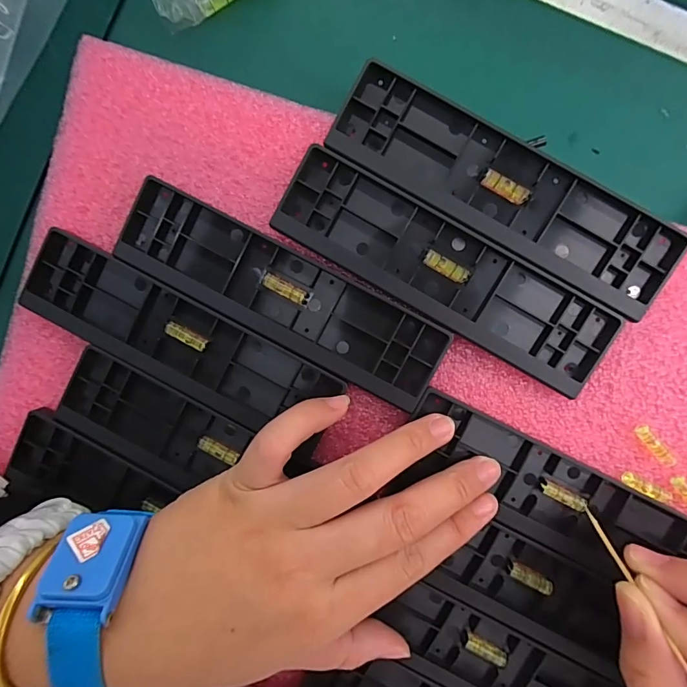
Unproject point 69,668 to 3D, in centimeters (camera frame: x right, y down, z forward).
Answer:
(-9.9, 11.8, 14.8)

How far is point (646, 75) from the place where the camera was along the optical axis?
0.192 m

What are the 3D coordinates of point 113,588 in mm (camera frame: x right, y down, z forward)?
(-84, 89, 148)

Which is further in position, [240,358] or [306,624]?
[240,358]

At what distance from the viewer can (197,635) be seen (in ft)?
0.490

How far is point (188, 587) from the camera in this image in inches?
6.07

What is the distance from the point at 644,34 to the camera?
19.7 cm

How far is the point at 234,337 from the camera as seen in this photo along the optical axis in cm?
19.5

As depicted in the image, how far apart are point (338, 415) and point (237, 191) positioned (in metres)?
0.116

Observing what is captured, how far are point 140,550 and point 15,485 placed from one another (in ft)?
0.294

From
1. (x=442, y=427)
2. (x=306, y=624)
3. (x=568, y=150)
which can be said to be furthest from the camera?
(x=568, y=150)

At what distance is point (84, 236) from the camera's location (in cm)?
20.0

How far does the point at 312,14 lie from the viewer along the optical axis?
8.10 inches

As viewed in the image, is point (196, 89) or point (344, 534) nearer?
point (344, 534)

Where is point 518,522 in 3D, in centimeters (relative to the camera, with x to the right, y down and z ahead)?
(8.2, 8.4, 19.1)

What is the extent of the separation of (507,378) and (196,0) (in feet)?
0.790

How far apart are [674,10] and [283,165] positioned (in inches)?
7.93

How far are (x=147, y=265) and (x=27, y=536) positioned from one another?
0.405 ft

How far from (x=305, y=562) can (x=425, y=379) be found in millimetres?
91

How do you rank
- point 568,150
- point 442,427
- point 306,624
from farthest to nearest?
point 568,150
point 442,427
point 306,624

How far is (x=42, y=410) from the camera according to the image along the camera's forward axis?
0.203 metres

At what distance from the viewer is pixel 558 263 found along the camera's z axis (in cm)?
18.0

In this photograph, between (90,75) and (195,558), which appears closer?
(195,558)
